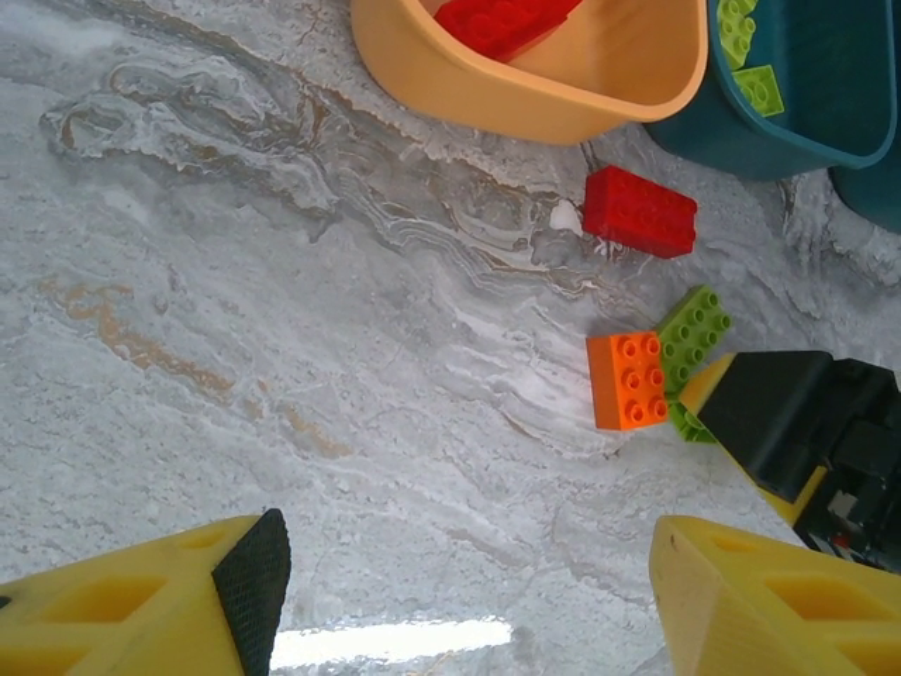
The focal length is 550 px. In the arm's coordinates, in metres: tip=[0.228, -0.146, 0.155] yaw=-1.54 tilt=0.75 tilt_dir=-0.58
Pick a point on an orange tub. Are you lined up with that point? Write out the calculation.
Orange tub: pixel (624, 62)
Where the gripper would land if lowered straight down: (295, 472)
Error right in the picture ≈ 0.153 m
Error up in the picture ≈ 0.207 m
Picture right, in the arm's axes = (cos(yaw), sin(yaw)) = (cos(-1.54), sin(-1.54)) = (0.031, -1.000)
Picture up, in the arm's axes = (-sin(yaw), cos(yaw)) = (1.000, 0.031)
Move = error right × picture right + error up × picture up = 0.153 × (0.031, -1.000) + 0.207 × (1.000, 0.031) = (0.212, -0.147) m
Goal = tip + move = (0.228, -0.146) + (0.212, -0.147) = (0.440, -0.293) m
Length of the move = √(0.212² + (-0.147)²) = 0.258 m
Lined up (within 0.02 m)? 0.258 ≥ 0.02, so no
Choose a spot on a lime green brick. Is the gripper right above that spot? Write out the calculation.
Lime green brick: pixel (758, 85)
Where the gripper would land if lowered straight down: (295, 472)
Error right in the picture ≈ 0.275 m
Error up in the picture ≈ 0.235 m
Picture right, in the arm's axes = (cos(yaw), sin(yaw)) = (cos(-1.54), sin(-1.54)) = (0.031, -1.000)
Picture up, in the arm's axes = (-sin(yaw), cos(yaw)) = (1.000, 0.031)
Move = error right × picture right + error up × picture up = 0.275 × (0.031, -1.000) + 0.235 × (1.000, 0.031) = (0.244, -0.268) m
Goal = tip + move = (0.228, -0.146) + (0.244, -0.268) = (0.472, -0.414) m
Length of the move = √(0.244² + (-0.268)²) = 0.362 m
Lined up (within 0.02 m)? 0.362 ≥ 0.02, so no
